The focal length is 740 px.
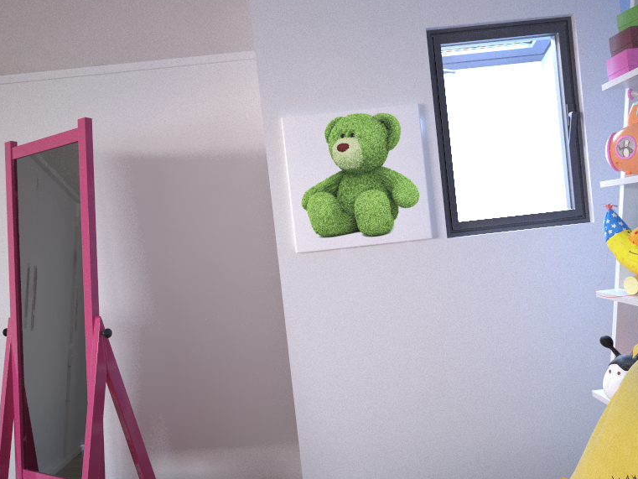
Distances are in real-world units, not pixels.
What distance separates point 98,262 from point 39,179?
46cm

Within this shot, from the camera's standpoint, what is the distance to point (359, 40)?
95.8 inches

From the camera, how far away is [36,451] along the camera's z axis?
2.43 metres

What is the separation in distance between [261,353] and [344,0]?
1.30 metres

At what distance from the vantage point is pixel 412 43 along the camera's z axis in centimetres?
243

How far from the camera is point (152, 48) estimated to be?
106 inches

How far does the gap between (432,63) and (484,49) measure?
191 millimetres

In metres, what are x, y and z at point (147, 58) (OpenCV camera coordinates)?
(-0.63, -0.66, 2.76)

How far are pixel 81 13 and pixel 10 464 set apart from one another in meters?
1.66

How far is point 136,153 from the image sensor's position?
279 centimetres

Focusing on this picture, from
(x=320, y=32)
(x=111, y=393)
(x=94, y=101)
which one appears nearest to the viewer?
(x=111, y=393)

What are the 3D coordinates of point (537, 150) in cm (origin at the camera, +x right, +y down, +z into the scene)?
(74, -30, 250)

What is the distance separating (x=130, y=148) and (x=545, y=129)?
150 centimetres

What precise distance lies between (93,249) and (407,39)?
1195 millimetres

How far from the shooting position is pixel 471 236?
2.44 meters

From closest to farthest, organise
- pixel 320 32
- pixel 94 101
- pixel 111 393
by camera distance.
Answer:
pixel 111 393 → pixel 320 32 → pixel 94 101

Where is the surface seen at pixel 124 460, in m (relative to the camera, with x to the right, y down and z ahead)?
(-0.73, 0.84, 2.81)

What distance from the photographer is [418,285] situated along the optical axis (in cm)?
244

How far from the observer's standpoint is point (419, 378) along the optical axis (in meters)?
2.45

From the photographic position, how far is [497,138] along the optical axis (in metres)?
2.50

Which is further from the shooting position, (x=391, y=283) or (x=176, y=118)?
(x=176, y=118)
